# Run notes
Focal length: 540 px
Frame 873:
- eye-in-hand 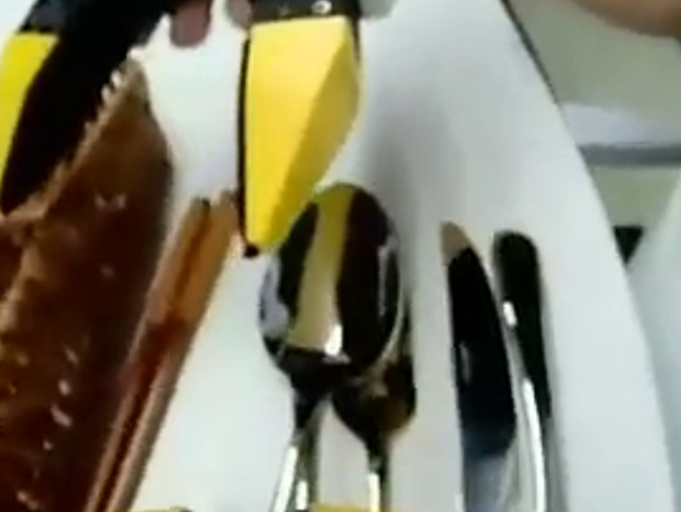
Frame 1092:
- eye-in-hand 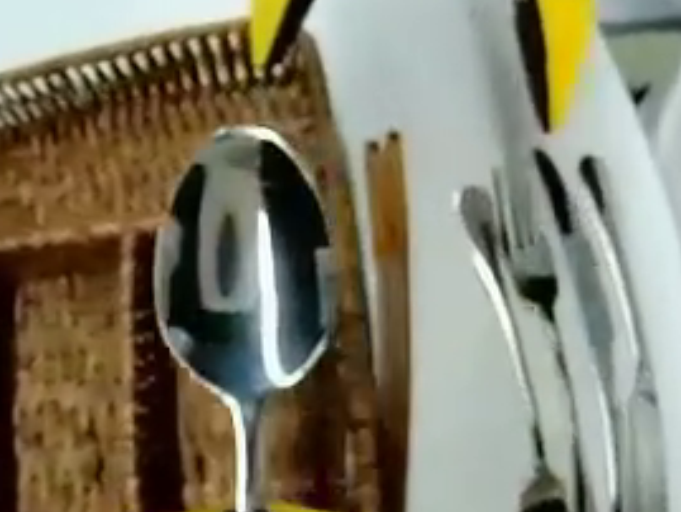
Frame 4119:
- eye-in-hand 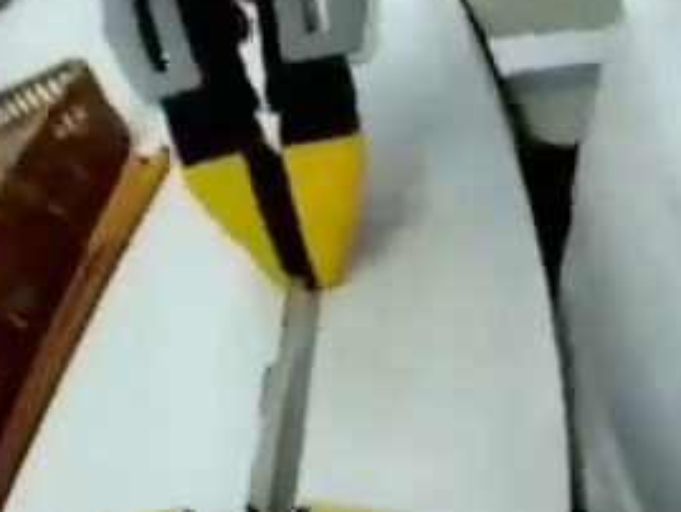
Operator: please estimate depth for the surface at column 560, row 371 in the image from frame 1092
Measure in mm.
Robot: About 231 mm from the camera.
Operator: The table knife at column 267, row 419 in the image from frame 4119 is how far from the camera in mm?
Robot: Roughly 138 mm.
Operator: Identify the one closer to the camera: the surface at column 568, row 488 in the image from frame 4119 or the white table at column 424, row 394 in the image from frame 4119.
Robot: Looks like the surface at column 568, row 488 in the image from frame 4119.
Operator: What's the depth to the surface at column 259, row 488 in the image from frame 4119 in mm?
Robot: It's 125 mm away.
